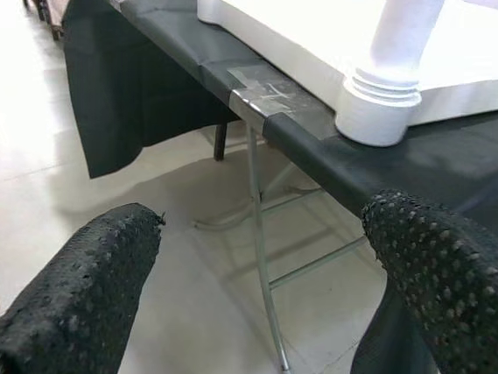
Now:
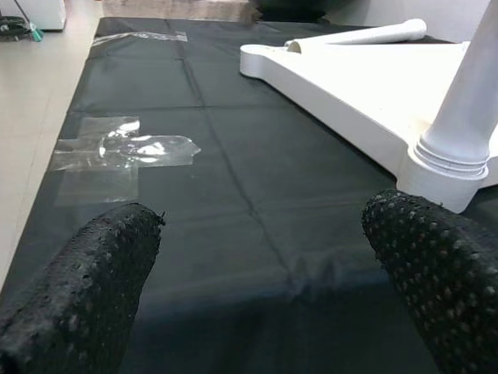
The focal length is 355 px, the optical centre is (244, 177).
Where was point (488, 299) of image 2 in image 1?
on the gripper
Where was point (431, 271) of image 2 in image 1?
on the gripper
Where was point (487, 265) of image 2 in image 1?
on the gripper
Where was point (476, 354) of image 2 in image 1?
on the gripper
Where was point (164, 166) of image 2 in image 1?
hidden
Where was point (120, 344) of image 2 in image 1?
on the gripper
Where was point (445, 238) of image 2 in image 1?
on the gripper
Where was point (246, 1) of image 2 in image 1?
out of view
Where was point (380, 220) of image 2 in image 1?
on the gripper
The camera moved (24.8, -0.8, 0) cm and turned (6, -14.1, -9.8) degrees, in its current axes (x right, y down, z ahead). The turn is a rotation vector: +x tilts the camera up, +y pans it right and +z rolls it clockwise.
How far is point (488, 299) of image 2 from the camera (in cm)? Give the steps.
In image 1: it moves with the camera, so can't triangulate
Depth ≈ 6.0 cm
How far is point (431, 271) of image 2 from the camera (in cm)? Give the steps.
In image 1: it moves with the camera, so can't triangulate
Depth ≈ 7.4 cm
